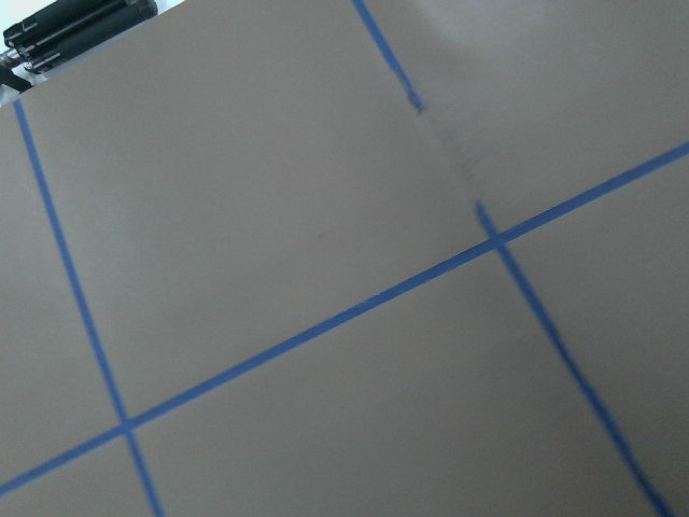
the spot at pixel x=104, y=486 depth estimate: 486 millimetres
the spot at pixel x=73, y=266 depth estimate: 535 millimetres
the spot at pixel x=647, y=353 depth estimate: 411 millimetres
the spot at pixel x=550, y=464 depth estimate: 412 millimetres
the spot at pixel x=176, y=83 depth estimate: 548 millimetres
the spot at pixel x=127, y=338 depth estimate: 508 millimetres
